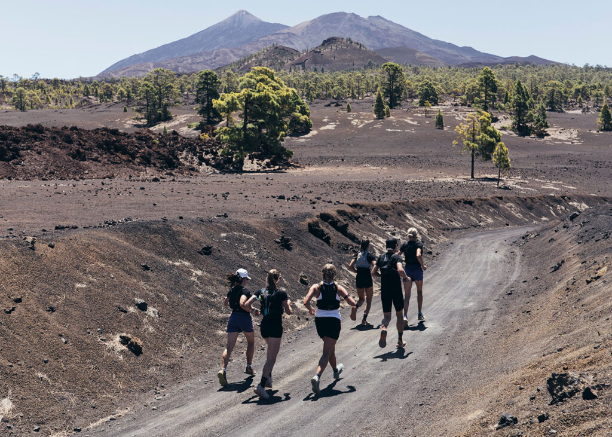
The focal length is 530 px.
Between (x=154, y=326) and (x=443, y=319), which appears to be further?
(x=443, y=319)

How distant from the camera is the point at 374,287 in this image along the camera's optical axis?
21.9 m

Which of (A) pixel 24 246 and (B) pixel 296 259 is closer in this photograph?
(A) pixel 24 246

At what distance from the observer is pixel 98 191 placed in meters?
32.0

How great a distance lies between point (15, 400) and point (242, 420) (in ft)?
13.3

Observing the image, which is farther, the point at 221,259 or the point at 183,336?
the point at 221,259

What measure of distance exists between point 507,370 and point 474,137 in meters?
58.0

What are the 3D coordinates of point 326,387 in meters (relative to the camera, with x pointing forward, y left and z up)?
(10.78, -0.42, -3.41)

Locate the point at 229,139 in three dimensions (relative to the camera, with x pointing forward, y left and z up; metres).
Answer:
(54.97, 7.84, 8.11)

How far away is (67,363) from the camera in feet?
35.6

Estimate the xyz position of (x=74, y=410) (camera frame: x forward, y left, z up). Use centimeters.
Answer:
(994, 431, -357)

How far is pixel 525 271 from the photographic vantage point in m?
24.1

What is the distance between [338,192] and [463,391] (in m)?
30.0

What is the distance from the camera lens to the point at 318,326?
10336mm

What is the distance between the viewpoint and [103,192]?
31.3 m

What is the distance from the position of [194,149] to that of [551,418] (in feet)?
163

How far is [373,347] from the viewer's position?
43.8ft

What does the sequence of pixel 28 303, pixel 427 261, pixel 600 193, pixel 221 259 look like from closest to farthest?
pixel 28 303
pixel 221 259
pixel 427 261
pixel 600 193

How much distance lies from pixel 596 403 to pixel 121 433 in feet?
24.7

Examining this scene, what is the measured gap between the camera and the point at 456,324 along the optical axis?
15367 millimetres

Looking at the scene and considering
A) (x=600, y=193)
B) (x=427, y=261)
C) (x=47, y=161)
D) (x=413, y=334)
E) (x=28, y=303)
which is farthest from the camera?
(x=600, y=193)

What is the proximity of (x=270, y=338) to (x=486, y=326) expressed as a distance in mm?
7288

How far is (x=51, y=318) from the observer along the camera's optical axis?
1171 cm
